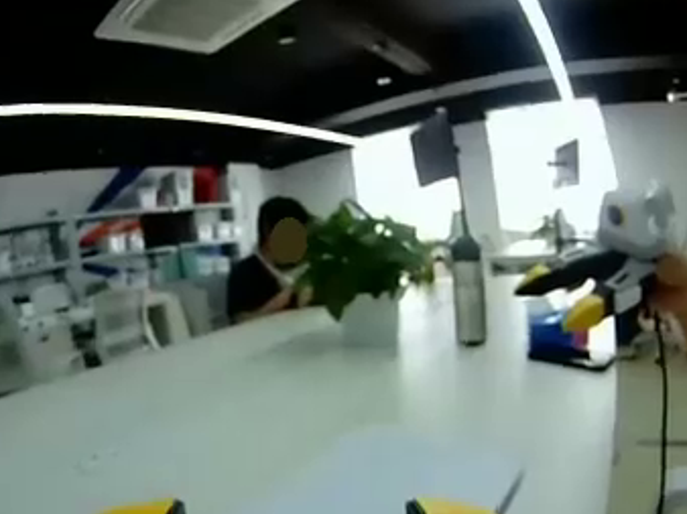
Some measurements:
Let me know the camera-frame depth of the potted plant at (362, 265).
0.94 meters
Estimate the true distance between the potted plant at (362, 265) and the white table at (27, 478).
0.76 meters
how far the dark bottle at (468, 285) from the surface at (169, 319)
2.57 meters
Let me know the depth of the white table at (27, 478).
0.42 meters
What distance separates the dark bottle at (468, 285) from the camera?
0.91 meters
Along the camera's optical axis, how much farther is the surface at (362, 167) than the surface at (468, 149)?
0.85 meters
